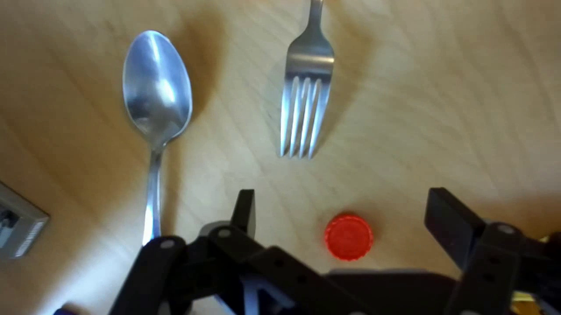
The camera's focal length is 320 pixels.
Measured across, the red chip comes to 3 centimetres.
